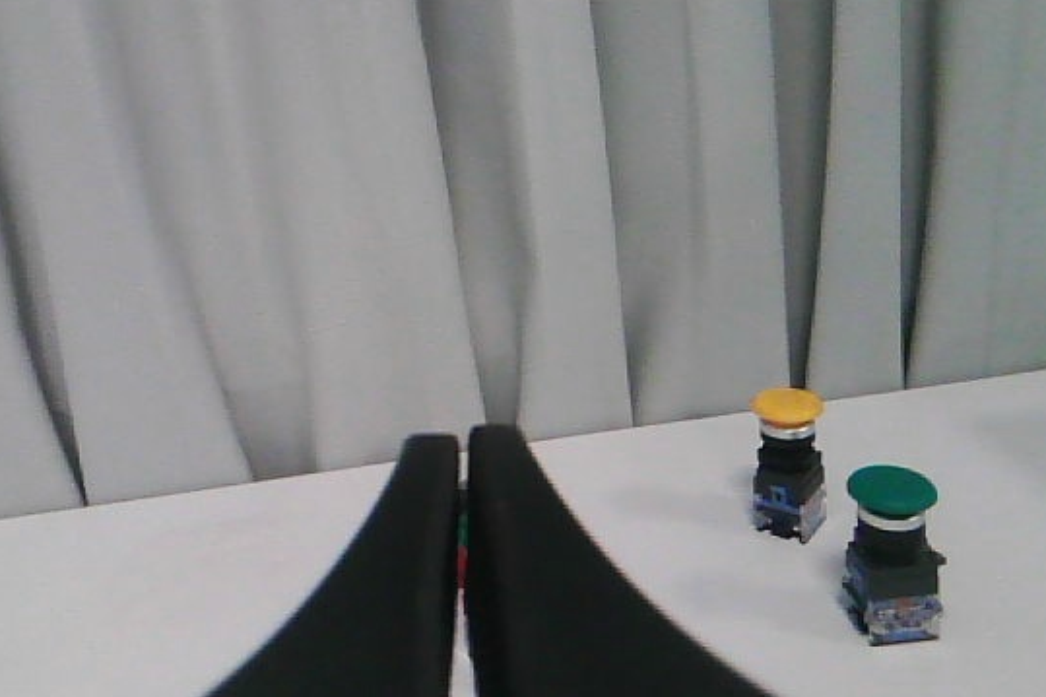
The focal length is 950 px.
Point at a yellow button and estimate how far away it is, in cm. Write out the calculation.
Pixel: (788, 408)
Endpoints: (751, 408), (821, 408)
Size in pixels = 821 - 751 = 70 px
Actual size ≈ 3.6 cm
Depth = focal length × actual size / size in pixels = 950 × 3.6 / 70 = 48.9 cm
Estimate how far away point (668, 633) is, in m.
0.073
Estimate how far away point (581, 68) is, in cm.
59.5
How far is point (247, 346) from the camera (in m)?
0.657
